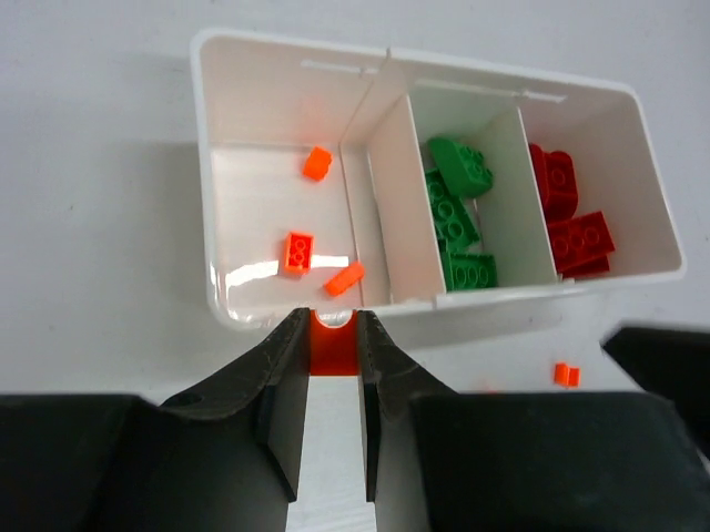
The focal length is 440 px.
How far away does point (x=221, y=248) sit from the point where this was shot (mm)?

Close to 268 millimetres.

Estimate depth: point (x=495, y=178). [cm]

I'd say 31.7 centimetres.

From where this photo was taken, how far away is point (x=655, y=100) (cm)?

Close to 47.8 centimetres.

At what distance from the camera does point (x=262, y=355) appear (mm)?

Depth: 101 millimetres.

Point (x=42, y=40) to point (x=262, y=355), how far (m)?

Straight line: 0.279 metres.

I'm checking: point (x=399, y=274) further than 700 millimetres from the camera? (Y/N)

N

